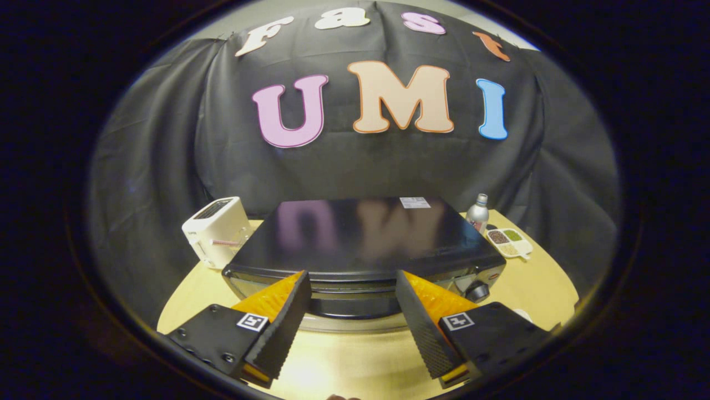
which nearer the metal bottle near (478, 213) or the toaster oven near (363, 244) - the toaster oven
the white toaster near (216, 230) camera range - 13.3 inches
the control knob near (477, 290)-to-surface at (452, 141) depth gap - 15.6 inches
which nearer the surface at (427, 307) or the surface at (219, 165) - the surface at (427, 307)
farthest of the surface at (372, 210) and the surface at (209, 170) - the surface at (209, 170)
